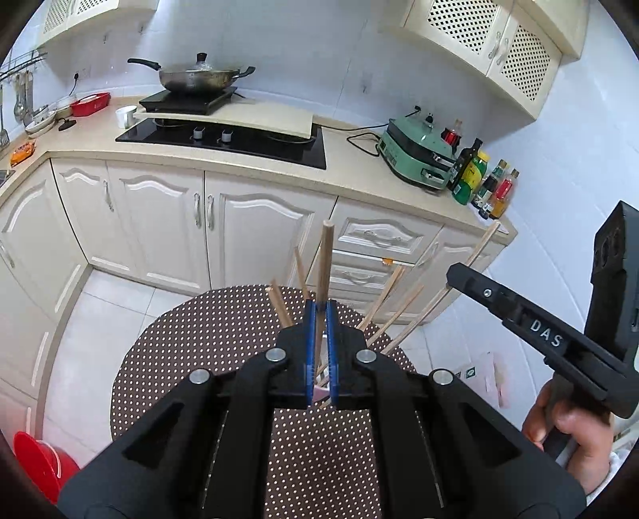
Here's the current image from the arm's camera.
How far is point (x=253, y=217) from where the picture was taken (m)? about 0.763 m
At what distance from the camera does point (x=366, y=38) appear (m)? about 0.776 m
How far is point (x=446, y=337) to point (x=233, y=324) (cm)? about 121.3 cm
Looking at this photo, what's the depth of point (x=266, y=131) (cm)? about 77.3 cm
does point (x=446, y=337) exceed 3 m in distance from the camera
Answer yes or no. no
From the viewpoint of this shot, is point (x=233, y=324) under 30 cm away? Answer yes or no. no
